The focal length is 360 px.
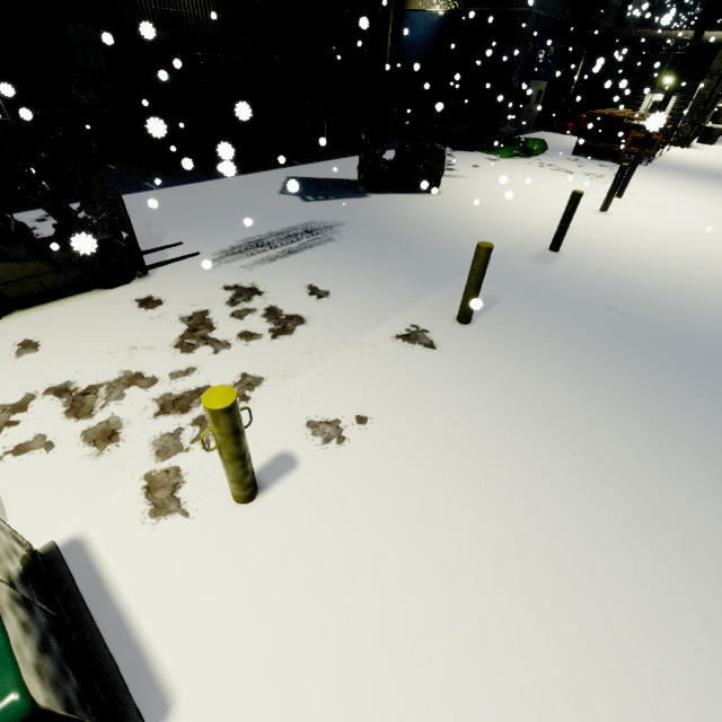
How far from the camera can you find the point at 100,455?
340 cm

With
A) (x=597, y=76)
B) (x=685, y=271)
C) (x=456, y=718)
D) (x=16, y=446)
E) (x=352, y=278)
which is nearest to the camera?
(x=456, y=718)

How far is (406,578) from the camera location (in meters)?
2.62

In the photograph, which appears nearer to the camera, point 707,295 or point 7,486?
point 7,486

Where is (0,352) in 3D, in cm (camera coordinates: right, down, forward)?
(-440, -10, 440)

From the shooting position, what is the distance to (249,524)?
2.86 m

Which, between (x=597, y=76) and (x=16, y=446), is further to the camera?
(x=597, y=76)

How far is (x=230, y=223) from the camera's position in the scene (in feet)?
26.5

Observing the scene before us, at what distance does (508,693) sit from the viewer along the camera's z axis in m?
2.18

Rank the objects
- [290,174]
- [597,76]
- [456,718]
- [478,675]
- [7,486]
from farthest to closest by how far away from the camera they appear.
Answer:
[597,76], [290,174], [7,486], [478,675], [456,718]

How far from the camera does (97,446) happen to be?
3.48m

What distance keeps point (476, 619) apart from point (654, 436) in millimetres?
2868

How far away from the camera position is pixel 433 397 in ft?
13.3

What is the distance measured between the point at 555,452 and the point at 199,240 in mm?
7179

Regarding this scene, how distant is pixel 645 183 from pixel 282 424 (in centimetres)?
1623

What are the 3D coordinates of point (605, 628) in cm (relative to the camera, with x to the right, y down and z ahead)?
(166, 183, 246)

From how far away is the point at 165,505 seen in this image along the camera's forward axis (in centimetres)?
292

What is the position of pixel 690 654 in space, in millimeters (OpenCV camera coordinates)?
(2173, 1935, 2377)

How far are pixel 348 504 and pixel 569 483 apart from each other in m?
2.04

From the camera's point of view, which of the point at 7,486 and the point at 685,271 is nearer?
the point at 7,486

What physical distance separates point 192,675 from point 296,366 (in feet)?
9.84

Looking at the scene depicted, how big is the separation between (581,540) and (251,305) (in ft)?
16.2

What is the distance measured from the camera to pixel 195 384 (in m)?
4.19
